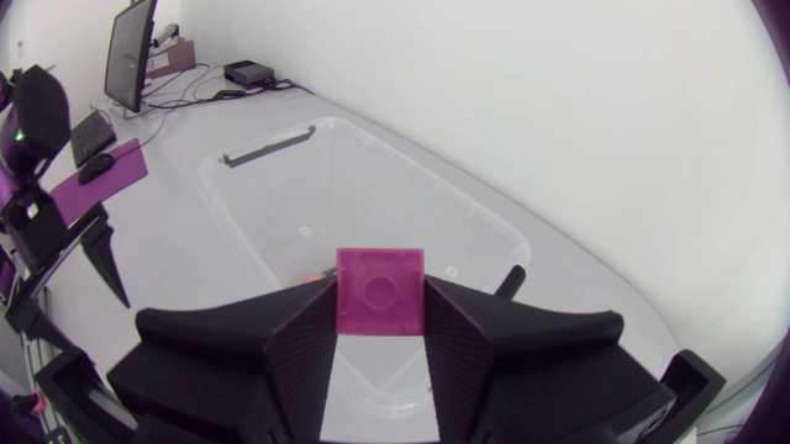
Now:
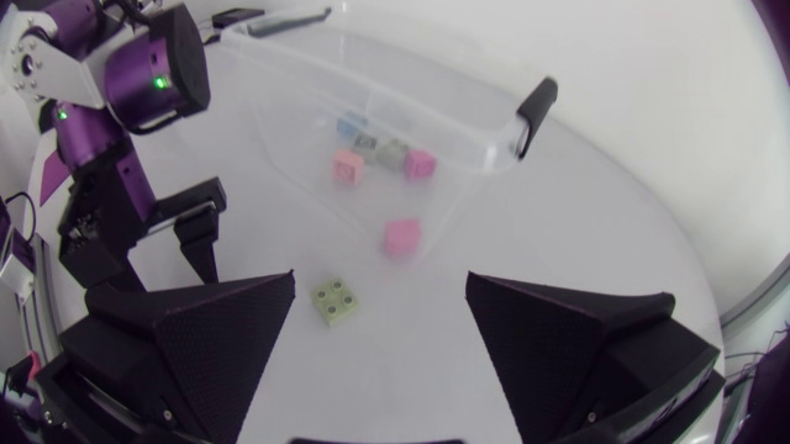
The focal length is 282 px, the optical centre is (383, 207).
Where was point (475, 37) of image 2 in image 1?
[477, 132]
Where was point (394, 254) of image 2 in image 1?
hidden
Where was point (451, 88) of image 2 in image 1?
[426, 237]
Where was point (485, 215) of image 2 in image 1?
hidden
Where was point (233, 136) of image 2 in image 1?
[222, 234]
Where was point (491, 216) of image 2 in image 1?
hidden
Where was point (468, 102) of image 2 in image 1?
[441, 254]
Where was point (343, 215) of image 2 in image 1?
hidden
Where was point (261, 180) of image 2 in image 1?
[243, 293]
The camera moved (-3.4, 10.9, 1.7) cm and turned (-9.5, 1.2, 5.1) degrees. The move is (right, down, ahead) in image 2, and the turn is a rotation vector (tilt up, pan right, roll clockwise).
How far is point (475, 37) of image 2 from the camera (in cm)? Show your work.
Match in image 1: (477, 132)
Lens distortion: too large to triangulate
Depth by eye: about 52.1 cm
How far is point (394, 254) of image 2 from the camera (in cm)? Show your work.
Match in image 1: hidden, so can't triangulate
Depth by eye: about 27.7 cm
